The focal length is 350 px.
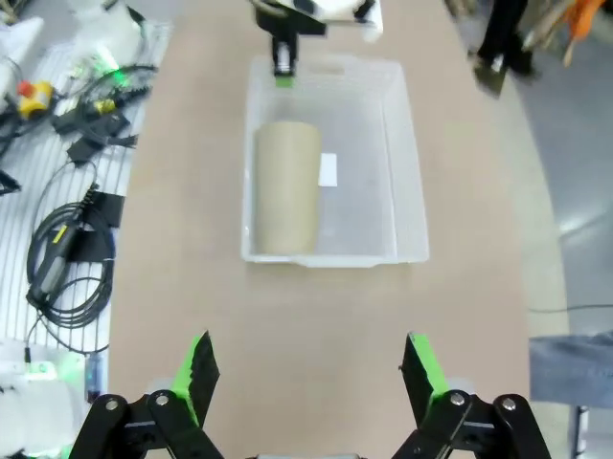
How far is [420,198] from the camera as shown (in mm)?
400

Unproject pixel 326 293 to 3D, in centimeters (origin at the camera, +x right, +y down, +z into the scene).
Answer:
(2.3, 6.6, 43.6)

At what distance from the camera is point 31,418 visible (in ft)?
1.139

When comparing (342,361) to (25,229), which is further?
(25,229)

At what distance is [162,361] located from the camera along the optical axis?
1.283ft

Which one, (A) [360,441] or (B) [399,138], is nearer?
(A) [360,441]

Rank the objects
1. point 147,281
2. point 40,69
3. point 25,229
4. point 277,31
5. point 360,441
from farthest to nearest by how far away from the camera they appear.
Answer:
1. point 40,69
2. point 25,229
3. point 147,281
4. point 360,441
5. point 277,31

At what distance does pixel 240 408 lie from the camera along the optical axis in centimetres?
38.4

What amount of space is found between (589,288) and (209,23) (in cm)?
204.9

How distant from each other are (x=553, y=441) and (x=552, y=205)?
121.7cm

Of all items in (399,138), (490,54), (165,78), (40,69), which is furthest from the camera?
(490,54)

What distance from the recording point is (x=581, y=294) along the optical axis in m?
1.425

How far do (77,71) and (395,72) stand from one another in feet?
2.264

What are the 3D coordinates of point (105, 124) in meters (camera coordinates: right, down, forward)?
(-0.424, -0.244, 0.617)

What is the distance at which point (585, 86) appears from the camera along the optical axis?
1924 mm

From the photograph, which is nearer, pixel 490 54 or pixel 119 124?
pixel 119 124

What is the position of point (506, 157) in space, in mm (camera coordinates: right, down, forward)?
(1046, -443, 1597)

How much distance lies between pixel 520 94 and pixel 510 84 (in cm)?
9.0

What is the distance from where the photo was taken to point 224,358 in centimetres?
40.1

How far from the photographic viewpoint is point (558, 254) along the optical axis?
1.470 meters

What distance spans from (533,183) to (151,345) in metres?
1.892

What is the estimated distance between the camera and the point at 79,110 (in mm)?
598

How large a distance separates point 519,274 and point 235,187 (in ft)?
1.447
